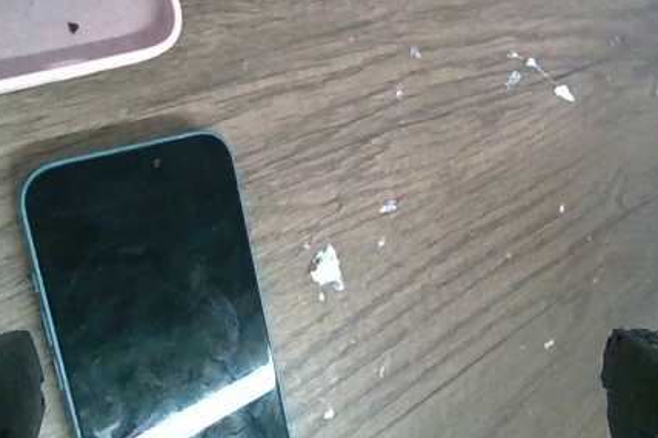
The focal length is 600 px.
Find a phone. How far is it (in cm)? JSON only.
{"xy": [134, 229], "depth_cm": 19.2}
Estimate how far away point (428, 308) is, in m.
0.284
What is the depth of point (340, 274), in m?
0.254
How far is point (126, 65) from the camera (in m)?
0.197
